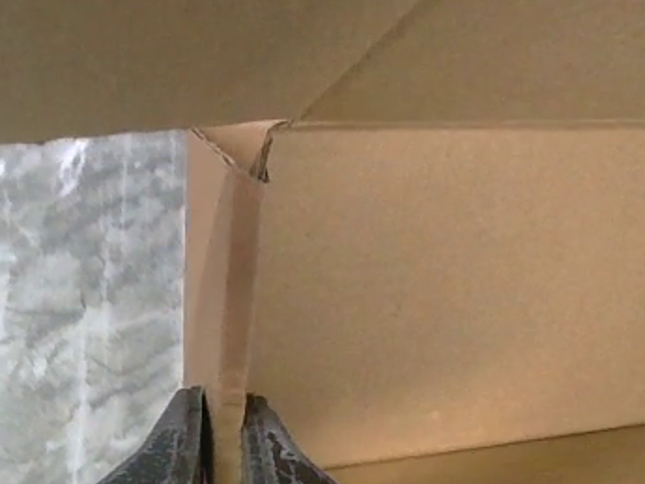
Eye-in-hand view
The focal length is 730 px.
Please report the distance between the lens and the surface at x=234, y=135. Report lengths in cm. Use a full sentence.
Looking through the camera, the surface at x=234, y=135 is about 11.8 centimeters away.

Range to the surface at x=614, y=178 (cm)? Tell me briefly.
The surface at x=614, y=178 is at a depth of 20.9 centimeters.

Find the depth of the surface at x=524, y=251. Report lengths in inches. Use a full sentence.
The surface at x=524, y=251 has a depth from the camera of 7.9 inches.

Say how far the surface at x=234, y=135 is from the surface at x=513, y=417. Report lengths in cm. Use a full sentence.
The segment joining the surface at x=234, y=135 and the surface at x=513, y=417 has a length of 13.2 centimeters.

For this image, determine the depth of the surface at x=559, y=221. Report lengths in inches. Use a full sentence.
Along the camera's viewing axis, the surface at x=559, y=221 is 8.0 inches out.

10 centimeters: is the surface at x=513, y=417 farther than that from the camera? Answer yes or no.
yes

